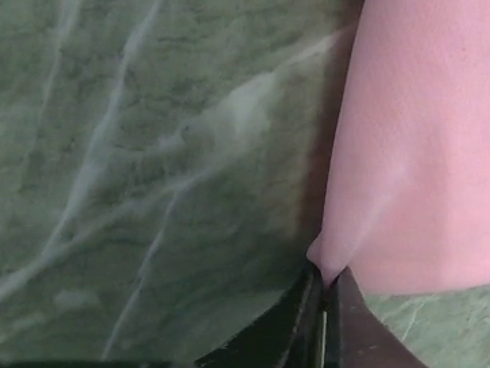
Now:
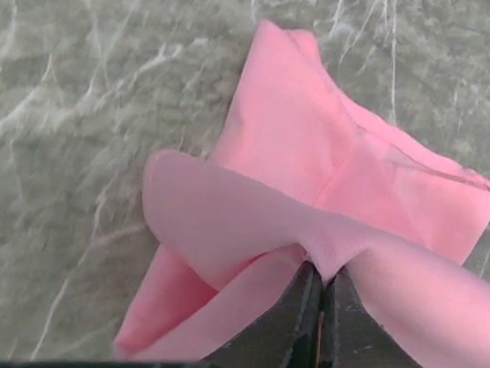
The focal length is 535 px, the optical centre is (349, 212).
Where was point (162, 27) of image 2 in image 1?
out of view
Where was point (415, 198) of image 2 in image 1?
out of view
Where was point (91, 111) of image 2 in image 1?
out of view
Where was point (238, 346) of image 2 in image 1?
on the gripper
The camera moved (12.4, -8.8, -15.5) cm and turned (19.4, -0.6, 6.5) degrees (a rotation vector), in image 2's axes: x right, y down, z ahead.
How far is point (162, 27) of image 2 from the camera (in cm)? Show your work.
In image 1: out of view, so can't triangulate
Depth: about 28.2 cm
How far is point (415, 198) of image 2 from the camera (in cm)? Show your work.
In image 1: out of view, so can't triangulate
Depth: about 37.6 cm
